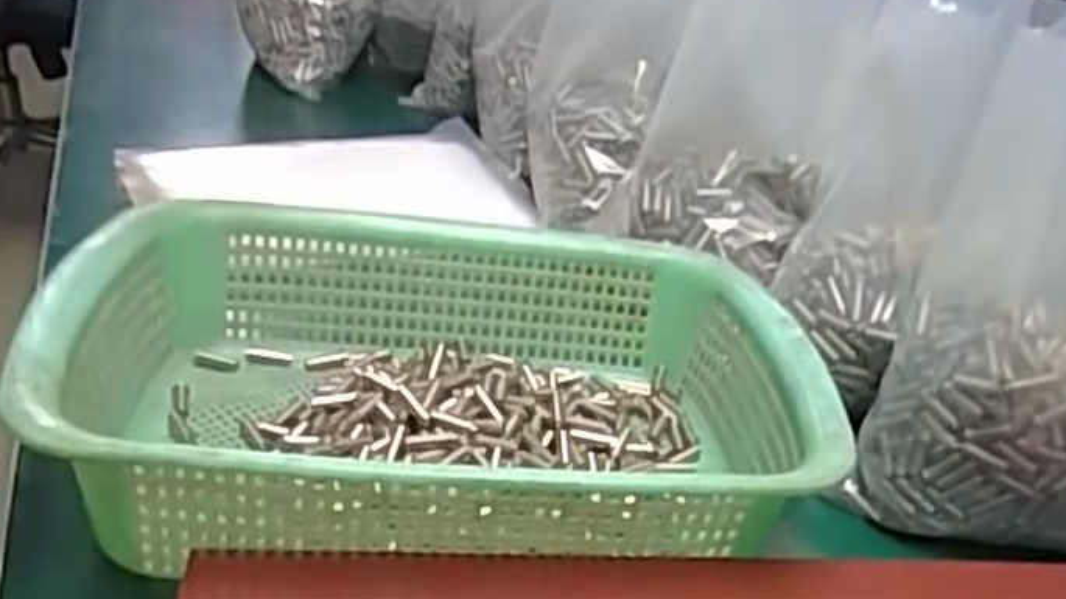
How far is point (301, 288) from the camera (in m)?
0.403
